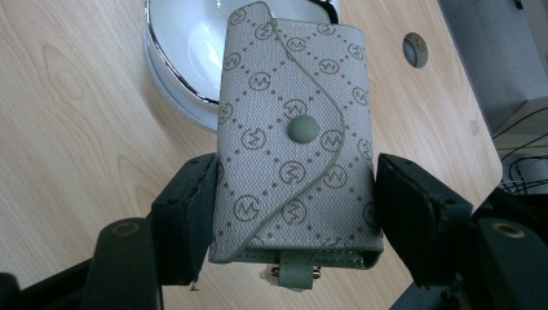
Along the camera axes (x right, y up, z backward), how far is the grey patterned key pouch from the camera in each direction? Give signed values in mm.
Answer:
[6, -19, -85]
